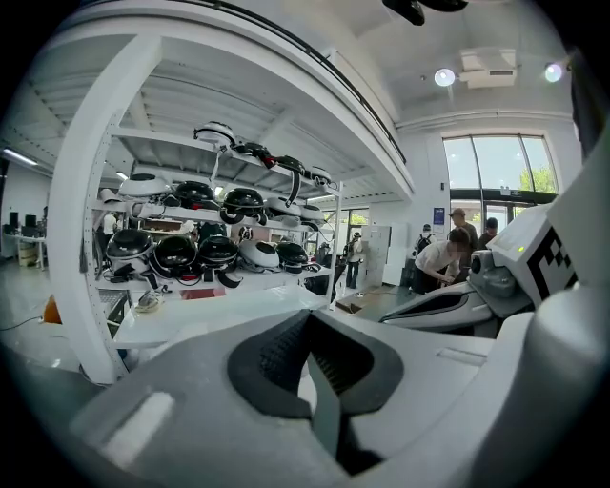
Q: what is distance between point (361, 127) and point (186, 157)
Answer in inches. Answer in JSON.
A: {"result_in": 75.4}
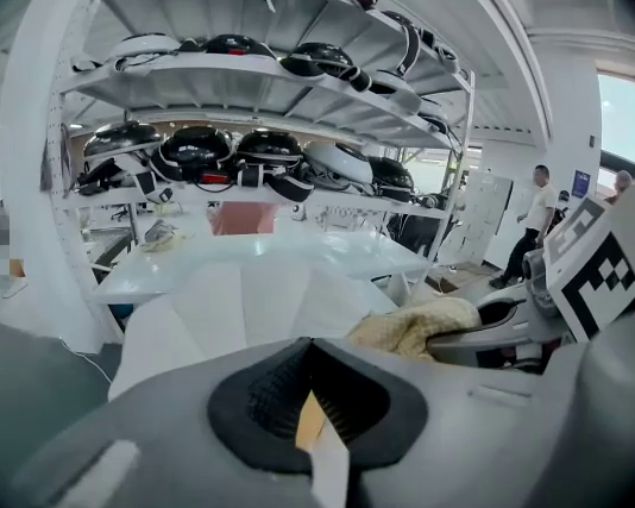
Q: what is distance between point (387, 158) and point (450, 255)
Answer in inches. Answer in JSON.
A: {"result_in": 137.0}
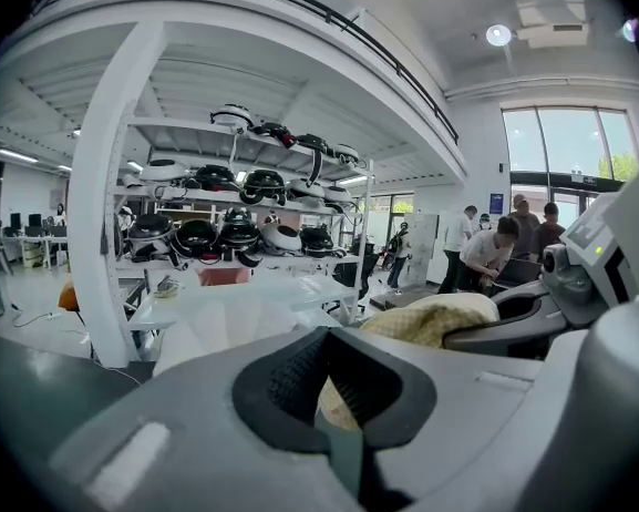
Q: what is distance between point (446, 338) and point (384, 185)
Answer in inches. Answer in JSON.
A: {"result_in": 215.9}
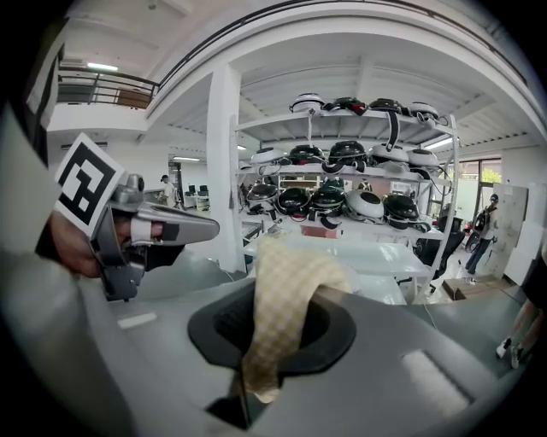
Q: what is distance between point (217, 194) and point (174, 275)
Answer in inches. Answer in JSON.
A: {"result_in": 45.2}
